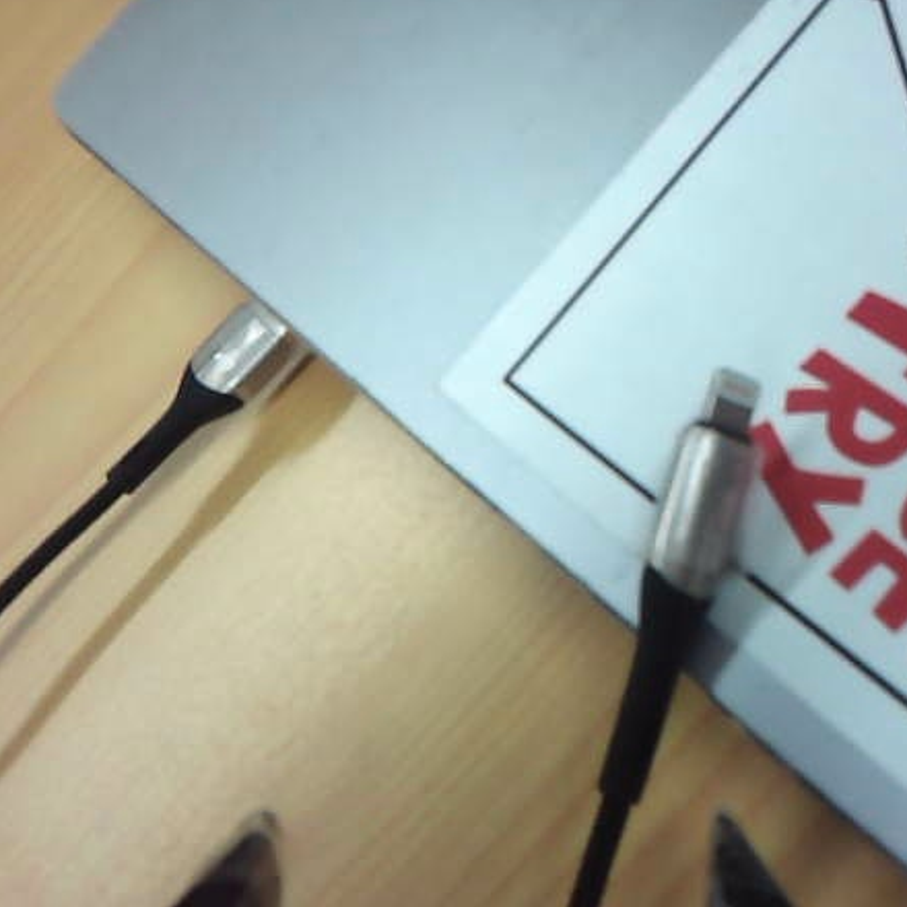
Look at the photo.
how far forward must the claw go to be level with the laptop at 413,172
97 millimetres
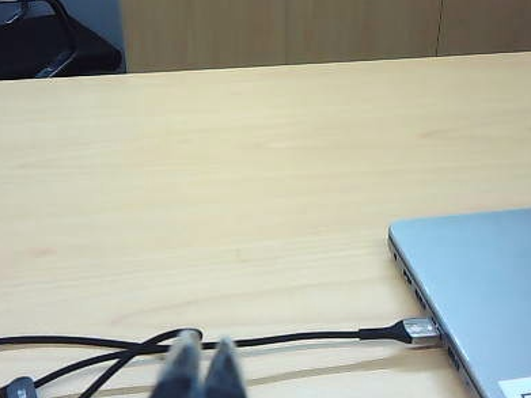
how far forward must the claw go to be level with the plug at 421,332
161 millimetres
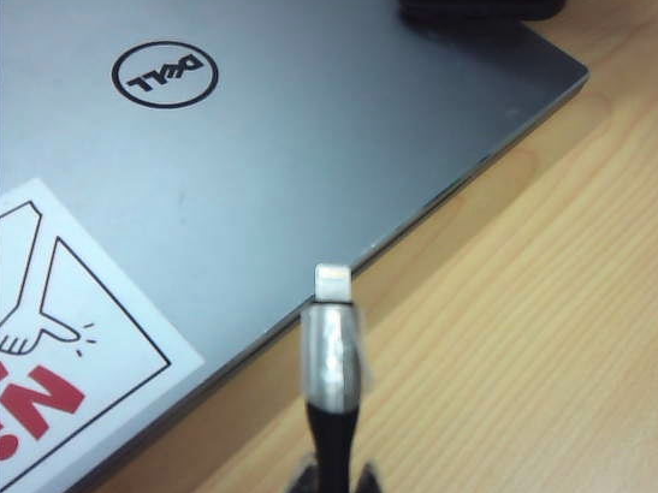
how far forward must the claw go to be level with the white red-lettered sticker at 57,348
61 millimetres
